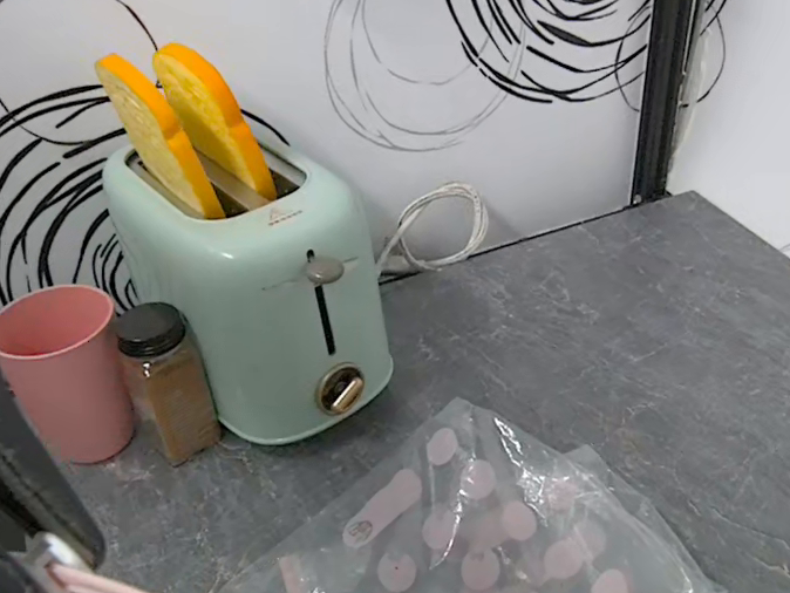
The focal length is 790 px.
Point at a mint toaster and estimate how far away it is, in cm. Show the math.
Location: (267, 277)
Edge pixels: (176, 306), (370, 238)
Size in the image = sqrt((370 - 176)**2 + (306 - 238)**2) = 206 px
Actual size ~ 13.4 cm
Depth = focal length * actual size / size in the image = 790 * 13.4 / 206 = 51.4 cm
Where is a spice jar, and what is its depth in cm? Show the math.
Location: (158, 349)
Edge pixels: (141, 305), (191, 456)
Size in the image = sqrt((191 - 141)**2 + (456 - 305)**2) = 159 px
Actual size ~ 10.8 cm
Depth = focal length * actual size / size in the image = 790 * 10.8 / 159 = 53.7 cm
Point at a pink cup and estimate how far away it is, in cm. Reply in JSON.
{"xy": [49, 331], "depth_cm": 54.9}
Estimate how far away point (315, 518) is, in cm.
53.0
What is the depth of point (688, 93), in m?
0.878
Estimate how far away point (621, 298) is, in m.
0.738
